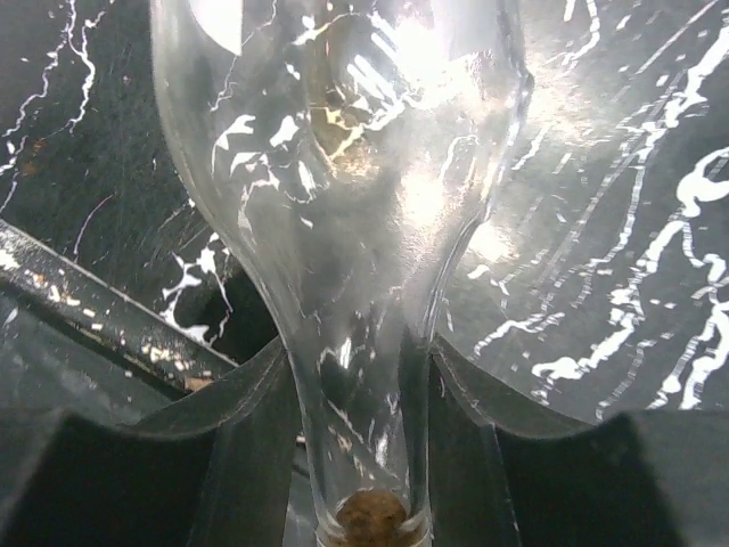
- What's the distance to the surface at (588, 275) from the camera position? No need to be exact.
- Roughly 8 inches.
- What's the distance to the surface at (580, 300) from the camera position? No need to be exact.
- Roughly 8 inches.
- What's the distance to the surface at (550, 25) from the camera position? No need to be exact.
- Roughly 7 inches.
- What's the distance to the surface at (254, 434) from the camera position? No need to be exact.
- Roughly 3 inches.
- What's the distance to the surface at (32, 275) from the camera position? No need to be exact.
- Roughly 7 inches.
- What's the distance to the surface at (281, 340) from the camera position? No need to be exact.
- Roughly 5 inches.
